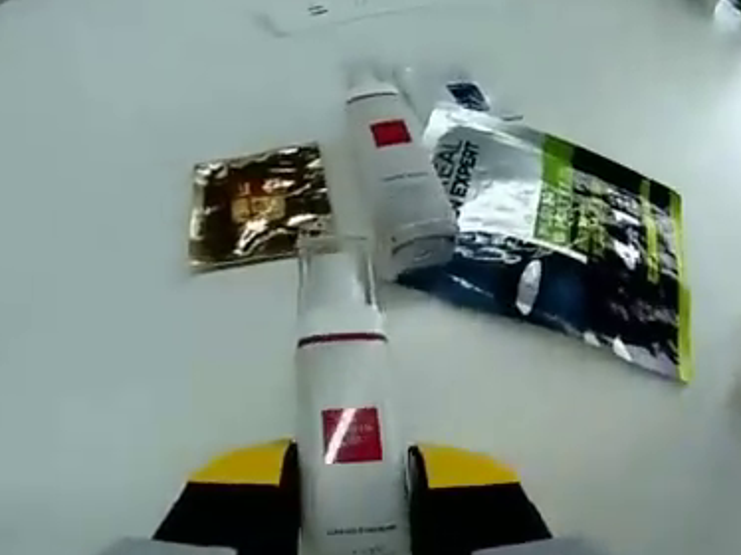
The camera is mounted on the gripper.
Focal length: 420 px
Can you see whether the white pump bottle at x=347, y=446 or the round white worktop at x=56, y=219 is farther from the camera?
The farther one is the round white worktop.
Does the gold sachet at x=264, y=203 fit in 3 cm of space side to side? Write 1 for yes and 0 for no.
0
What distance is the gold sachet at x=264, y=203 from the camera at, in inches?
Close to 7.5 in.
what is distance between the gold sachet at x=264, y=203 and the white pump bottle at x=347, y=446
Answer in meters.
That's roughly 0.123 m.
